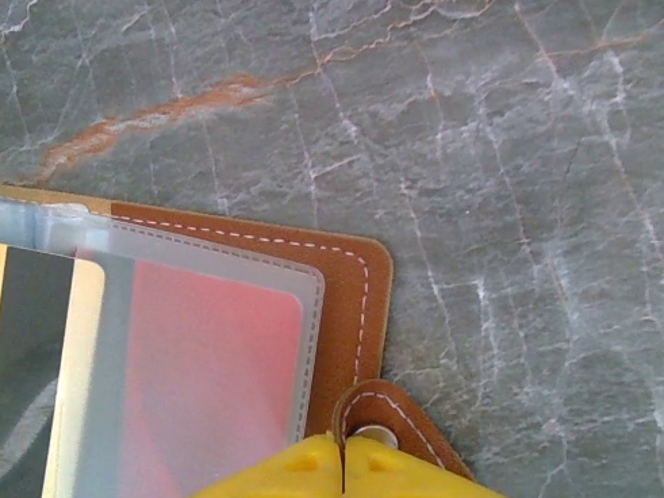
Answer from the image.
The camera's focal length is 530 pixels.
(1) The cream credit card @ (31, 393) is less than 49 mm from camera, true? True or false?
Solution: False
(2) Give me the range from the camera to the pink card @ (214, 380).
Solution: 10.2 cm
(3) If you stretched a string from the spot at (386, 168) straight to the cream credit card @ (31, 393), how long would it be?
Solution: 8.6 cm
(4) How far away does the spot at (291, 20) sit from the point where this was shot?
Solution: 9.7 cm
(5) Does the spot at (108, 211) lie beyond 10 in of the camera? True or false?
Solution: False
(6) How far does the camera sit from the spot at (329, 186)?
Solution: 9.7 cm
